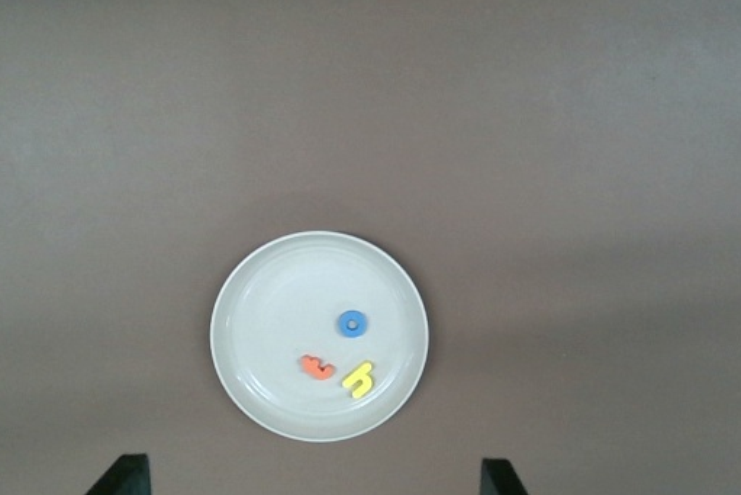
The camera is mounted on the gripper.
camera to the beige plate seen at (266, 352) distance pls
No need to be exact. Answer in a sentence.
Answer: The beige plate seen at (266, 352) appears at a camera distance of 21 inches.
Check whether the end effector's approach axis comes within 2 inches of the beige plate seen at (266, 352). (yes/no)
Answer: no
